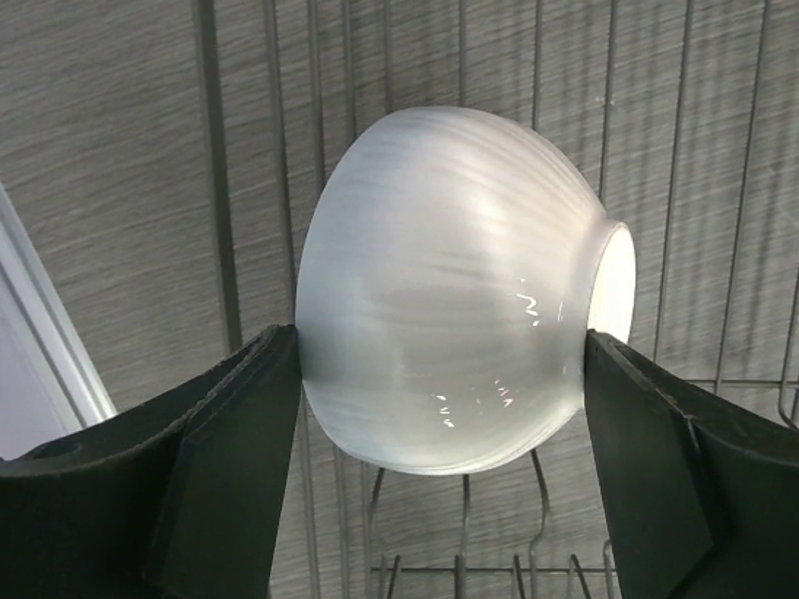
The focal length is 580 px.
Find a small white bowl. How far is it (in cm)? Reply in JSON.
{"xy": [465, 259], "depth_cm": 13.4}
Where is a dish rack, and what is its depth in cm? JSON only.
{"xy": [374, 22], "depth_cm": 24.7}
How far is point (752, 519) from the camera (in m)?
0.066
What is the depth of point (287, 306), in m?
0.281
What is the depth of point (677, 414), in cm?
8.8
